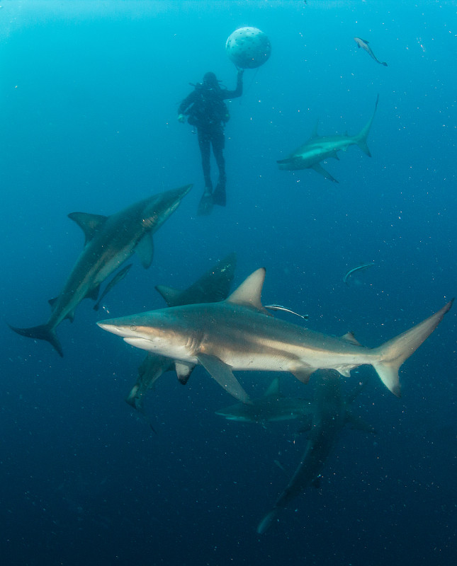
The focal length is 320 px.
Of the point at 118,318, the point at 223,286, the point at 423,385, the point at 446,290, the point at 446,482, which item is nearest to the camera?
the point at 118,318

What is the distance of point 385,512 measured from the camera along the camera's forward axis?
9656 millimetres

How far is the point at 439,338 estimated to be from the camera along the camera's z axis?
14.3m

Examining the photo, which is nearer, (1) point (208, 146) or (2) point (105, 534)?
(2) point (105, 534)

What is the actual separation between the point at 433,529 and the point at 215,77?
55.3 feet

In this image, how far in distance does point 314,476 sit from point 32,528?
11489mm

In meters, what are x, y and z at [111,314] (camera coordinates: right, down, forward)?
(-7.67, 2.07, 20.94)

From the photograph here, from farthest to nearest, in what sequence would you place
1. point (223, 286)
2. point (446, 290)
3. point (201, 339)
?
point (446, 290) → point (223, 286) → point (201, 339)

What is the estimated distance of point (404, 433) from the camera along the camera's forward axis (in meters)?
10.9

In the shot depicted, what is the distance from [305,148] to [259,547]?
1211 cm

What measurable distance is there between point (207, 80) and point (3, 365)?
20848 mm

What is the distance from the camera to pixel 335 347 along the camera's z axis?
3479 mm

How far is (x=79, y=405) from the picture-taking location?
14.5 metres

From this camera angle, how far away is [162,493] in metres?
10.5

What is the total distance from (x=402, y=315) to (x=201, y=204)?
12.2m

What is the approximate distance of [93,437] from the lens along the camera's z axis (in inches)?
504

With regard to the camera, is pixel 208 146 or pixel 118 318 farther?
pixel 208 146

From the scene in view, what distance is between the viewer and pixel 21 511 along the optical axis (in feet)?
38.9

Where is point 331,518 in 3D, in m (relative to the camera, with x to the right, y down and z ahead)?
(3.11, 7.15, 9.65)

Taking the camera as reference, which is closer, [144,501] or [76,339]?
[144,501]

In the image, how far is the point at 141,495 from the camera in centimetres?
1068

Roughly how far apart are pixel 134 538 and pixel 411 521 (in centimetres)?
857

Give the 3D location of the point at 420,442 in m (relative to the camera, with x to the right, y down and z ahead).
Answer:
(6.47, 5.39, 10.76)
